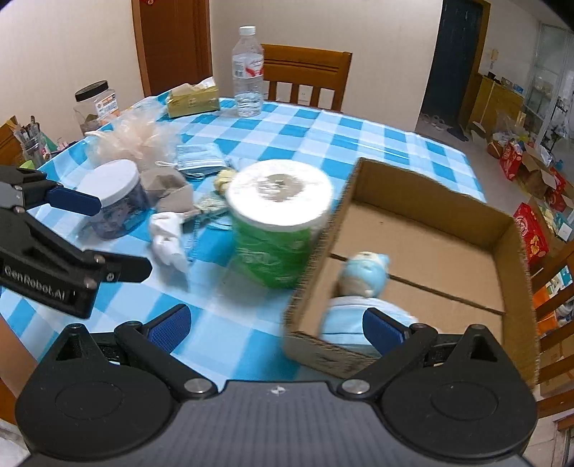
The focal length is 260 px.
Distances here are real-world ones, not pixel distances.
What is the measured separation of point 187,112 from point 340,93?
0.564 m

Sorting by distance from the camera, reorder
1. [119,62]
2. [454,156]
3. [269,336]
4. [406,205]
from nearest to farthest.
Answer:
1. [269,336]
2. [406,205]
3. [454,156]
4. [119,62]

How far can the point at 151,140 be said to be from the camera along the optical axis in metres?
0.359

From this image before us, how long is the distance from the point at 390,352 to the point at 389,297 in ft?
0.714

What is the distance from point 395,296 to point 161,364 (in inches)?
10.31

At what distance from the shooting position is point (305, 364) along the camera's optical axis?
222 millimetres

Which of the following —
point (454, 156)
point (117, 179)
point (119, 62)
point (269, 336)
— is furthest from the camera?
point (119, 62)

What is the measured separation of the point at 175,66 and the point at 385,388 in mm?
2519

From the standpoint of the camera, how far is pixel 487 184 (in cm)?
188.8

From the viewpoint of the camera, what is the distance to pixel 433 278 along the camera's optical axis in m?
0.281

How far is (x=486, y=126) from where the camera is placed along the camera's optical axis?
2509mm

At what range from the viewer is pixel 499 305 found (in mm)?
246

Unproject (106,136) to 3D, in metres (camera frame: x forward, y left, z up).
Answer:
(0.339, 0.276, 0.177)

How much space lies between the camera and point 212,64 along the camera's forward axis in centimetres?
193.6

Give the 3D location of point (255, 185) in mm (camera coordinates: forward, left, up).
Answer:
(246, 21, 57)

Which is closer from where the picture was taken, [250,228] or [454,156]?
[250,228]

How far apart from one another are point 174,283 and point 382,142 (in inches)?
19.79

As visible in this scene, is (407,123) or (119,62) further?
(407,123)

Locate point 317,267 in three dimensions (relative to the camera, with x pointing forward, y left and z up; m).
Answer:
(0.237, -0.036, -0.018)

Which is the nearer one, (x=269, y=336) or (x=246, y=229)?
(x=246, y=229)

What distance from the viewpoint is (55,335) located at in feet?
0.741

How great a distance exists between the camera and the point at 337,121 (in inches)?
23.13

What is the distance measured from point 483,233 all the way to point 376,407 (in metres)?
0.385
